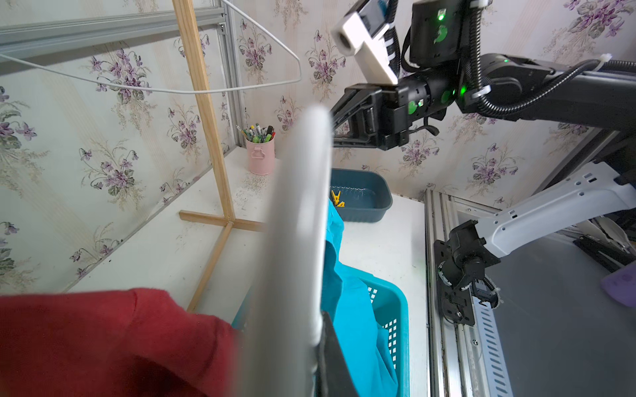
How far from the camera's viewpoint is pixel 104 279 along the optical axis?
0.47m

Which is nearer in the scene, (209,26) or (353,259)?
(353,259)

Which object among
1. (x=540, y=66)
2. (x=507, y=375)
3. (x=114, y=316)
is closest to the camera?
(x=114, y=316)

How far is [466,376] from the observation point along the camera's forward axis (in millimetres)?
407

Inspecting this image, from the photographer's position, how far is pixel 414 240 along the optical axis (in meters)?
0.62

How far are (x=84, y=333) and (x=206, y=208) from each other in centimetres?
59.6

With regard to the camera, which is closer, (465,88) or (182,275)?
(465,88)

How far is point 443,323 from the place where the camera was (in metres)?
0.47

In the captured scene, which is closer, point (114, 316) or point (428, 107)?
point (114, 316)

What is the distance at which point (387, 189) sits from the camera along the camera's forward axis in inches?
26.05

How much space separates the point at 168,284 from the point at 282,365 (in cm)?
52.7

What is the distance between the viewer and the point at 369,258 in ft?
1.85

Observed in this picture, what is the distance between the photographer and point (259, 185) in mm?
718

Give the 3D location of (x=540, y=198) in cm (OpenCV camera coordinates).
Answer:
(38.0, 0.4, 37.3)

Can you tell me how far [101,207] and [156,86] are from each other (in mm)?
295

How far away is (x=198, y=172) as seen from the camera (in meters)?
0.76

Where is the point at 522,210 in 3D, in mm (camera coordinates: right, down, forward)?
(361, 24, 386)

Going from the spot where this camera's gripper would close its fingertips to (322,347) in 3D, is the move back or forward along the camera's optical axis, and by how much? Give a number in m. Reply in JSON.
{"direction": "back", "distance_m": 0.024}

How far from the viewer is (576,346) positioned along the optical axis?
460 millimetres

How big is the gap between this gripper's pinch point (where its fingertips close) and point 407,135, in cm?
23.7

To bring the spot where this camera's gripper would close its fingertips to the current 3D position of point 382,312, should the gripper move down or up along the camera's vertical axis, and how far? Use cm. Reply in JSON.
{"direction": "down", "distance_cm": 15.5}

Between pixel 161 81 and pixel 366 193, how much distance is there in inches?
25.02

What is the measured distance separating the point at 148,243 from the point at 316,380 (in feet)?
2.03

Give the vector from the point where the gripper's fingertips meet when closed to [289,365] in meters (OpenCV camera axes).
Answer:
(-0.007, -0.006, -0.033)

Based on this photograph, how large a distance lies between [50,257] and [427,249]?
84.4cm

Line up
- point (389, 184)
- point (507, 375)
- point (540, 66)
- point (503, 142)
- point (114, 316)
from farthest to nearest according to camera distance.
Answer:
point (389, 184)
point (503, 142)
point (507, 375)
point (540, 66)
point (114, 316)

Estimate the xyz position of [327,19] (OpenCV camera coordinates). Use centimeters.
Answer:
(3.5, -44.5, 60.0)
